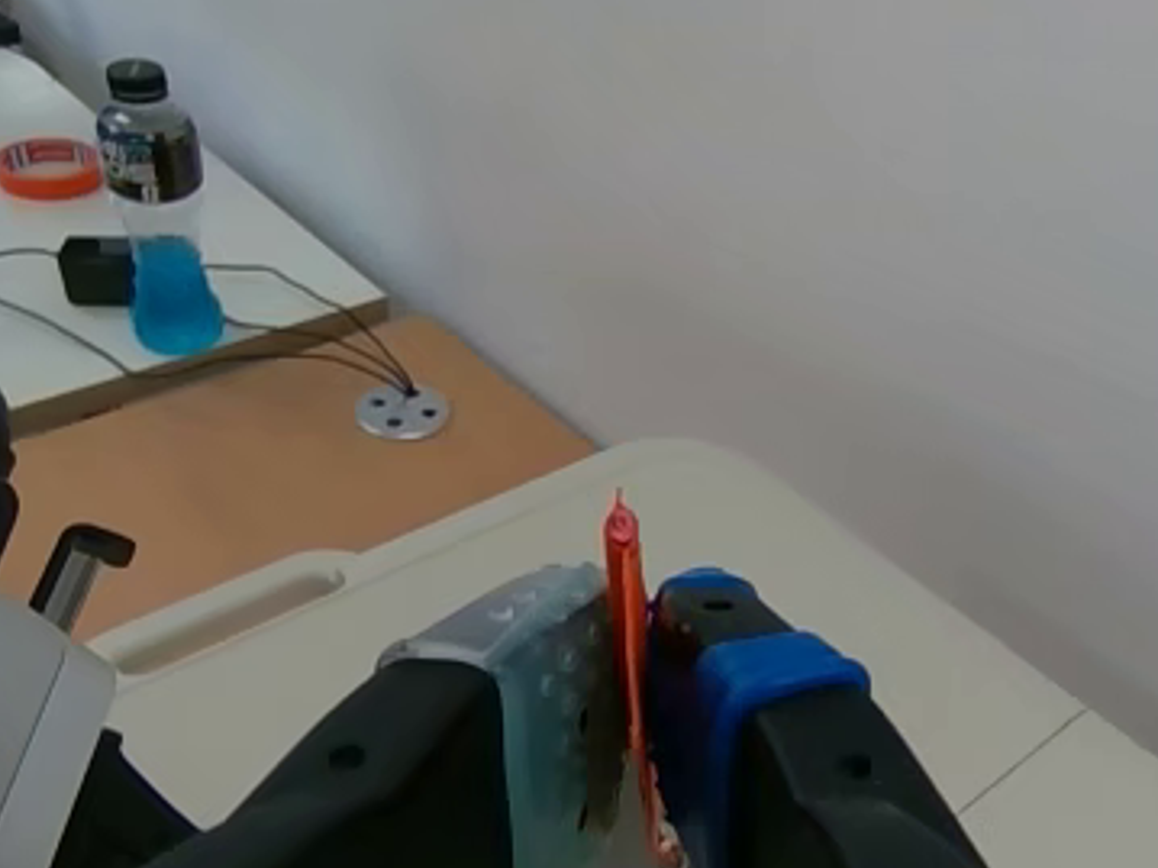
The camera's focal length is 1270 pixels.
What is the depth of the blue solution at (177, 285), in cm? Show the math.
True size ≈ 9.6 cm
Edge pixels: (177, 237), (177, 356)
Apparent size = 356 - 237 = 119 px
Depth = focal length × true size / apparent size = 1270 × 9.6 / 119 = 102.5 cm
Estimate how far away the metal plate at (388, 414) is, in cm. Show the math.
True size ≈ 7.1 cm
Edge pixels: (356, 410), (446, 416)
Apparent size = √((446 - 356)² + (416 - 410)²) = 90 px
Depth = focal length × true size / apparent size = 1270 × 7.1 / 90 = 100.2 cm
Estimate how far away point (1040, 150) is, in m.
0.641
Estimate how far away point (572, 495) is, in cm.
63.1
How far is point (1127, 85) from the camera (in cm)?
59.5
